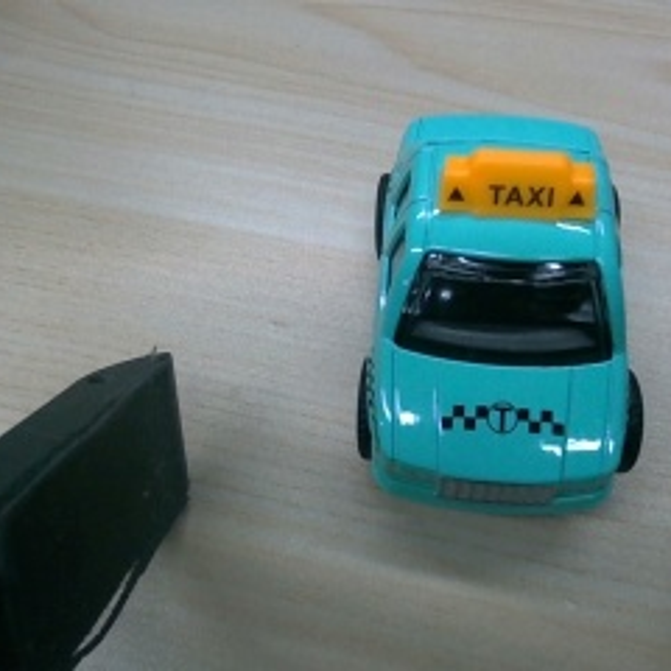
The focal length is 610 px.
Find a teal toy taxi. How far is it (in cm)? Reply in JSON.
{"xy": [499, 398], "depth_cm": 7.9}
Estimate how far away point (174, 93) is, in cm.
14.0
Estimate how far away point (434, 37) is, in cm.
14.9
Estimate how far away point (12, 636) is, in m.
0.050
